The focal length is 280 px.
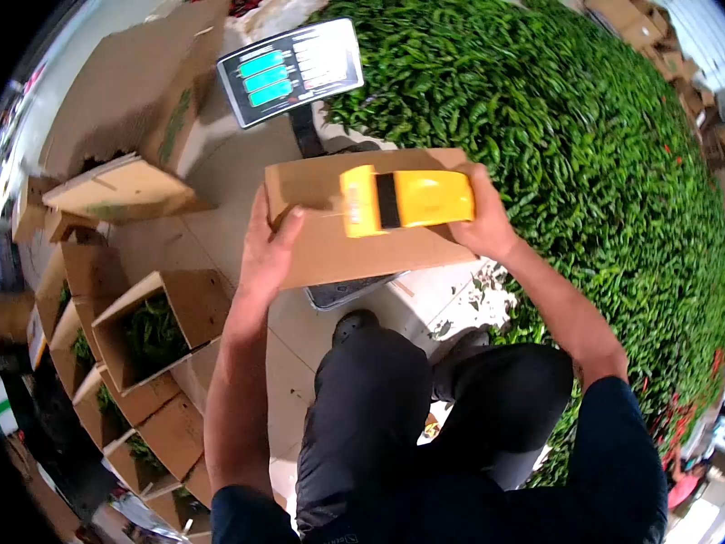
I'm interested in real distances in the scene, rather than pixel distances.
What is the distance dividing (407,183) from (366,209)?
52 mm

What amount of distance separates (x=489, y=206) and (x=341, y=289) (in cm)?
40.0

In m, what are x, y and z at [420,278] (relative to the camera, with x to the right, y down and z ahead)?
(0.154, 0.017, 0.725)

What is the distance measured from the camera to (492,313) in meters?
0.738

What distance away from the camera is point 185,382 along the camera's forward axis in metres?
0.654

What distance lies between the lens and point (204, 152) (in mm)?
662

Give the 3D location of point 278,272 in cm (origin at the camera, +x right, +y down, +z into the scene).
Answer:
(-10.0, 0.1, 32.2)

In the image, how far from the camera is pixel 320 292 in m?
0.623

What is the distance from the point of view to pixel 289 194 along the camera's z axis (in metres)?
0.351

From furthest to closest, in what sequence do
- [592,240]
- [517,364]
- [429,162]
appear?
[592,240] → [429,162] → [517,364]

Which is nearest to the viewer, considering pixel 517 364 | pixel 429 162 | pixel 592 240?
pixel 517 364

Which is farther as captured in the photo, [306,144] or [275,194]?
[306,144]

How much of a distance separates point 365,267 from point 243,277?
0.162 metres

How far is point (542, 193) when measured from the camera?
2.083ft

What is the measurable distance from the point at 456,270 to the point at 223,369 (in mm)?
632

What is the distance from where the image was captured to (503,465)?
29.7cm

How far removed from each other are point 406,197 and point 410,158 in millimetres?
136

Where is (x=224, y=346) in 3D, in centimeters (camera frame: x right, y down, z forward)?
(-16.4, 8.7, 29.1)

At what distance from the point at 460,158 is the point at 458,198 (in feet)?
0.388

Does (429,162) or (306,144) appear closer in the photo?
(429,162)

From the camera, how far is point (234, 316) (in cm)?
29.5

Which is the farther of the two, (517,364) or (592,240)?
(592,240)

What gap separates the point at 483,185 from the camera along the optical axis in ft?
0.946
